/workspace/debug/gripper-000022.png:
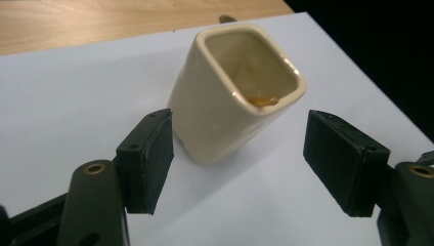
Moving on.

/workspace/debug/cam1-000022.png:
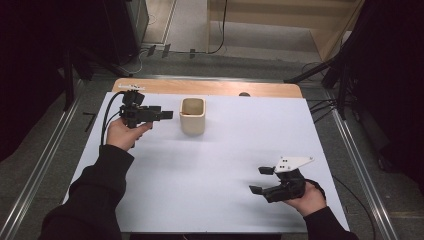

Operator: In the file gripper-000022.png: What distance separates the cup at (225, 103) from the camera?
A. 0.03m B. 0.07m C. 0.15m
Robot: C
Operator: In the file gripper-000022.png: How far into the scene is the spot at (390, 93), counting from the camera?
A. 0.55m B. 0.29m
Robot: A
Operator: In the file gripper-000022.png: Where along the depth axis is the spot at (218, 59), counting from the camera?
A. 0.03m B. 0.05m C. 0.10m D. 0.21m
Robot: D
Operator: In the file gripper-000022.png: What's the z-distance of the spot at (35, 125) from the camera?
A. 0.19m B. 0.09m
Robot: A
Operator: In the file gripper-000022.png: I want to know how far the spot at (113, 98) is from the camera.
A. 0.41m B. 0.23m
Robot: B
